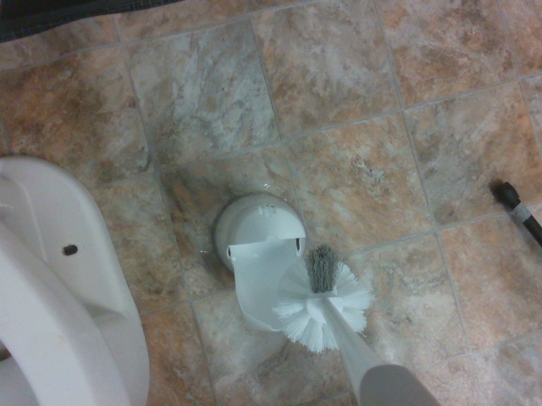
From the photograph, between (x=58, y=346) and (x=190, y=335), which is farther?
(x=190, y=335)

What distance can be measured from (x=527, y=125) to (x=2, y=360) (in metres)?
0.83

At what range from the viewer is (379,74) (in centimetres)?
81.9

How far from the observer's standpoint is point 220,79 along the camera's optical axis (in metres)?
0.80

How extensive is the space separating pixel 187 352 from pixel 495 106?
622 mm

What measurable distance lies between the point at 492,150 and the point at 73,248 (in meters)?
0.67

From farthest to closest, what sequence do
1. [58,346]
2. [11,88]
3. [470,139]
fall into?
[470,139] → [11,88] → [58,346]

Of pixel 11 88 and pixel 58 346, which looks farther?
pixel 11 88

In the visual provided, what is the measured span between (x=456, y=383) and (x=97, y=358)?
0.60m

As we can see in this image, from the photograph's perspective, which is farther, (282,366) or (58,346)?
(282,366)

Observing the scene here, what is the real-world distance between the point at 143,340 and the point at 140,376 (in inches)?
2.16

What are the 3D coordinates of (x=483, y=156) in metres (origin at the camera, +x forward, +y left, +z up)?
(0.833, -0.340, 0.067)

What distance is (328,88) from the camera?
81.0 cm

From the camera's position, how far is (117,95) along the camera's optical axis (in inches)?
30.71

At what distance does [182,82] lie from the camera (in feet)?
2.59

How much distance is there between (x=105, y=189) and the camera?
2.548ft

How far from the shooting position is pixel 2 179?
0.74 metres

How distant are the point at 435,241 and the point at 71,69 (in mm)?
617

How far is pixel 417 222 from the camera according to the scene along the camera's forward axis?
817 mm

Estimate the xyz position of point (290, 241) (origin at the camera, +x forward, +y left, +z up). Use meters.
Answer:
(0.727, -0.026, -0.062)

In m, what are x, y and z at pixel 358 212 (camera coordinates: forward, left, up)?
(0.808, -0.135, -0.023)

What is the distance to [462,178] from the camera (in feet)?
2.72

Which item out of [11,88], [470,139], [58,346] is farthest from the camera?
[470,139]
